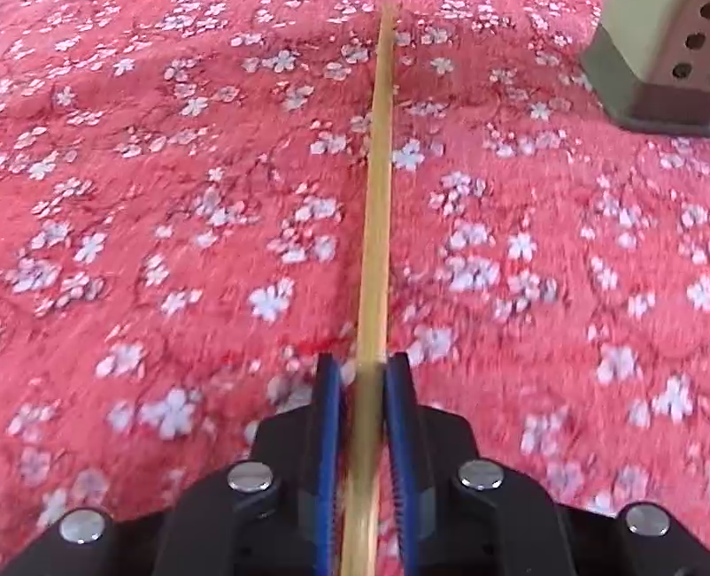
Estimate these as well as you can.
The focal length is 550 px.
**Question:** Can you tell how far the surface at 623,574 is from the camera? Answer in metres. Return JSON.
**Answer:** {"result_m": 0.062}

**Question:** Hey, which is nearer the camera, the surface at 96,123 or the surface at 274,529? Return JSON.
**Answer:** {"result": "surface at 274,529"}

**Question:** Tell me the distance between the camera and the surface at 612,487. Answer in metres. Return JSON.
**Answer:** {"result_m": 0.117}

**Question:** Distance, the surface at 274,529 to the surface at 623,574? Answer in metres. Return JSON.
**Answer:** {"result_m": 0.051}

